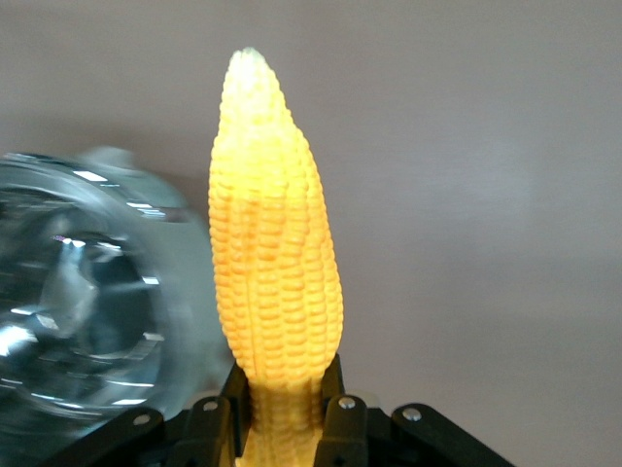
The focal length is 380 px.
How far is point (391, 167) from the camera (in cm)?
35.6
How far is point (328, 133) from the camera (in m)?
0.353
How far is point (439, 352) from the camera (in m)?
0.372
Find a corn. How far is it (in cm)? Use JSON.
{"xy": [279, 301], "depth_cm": 12.7}
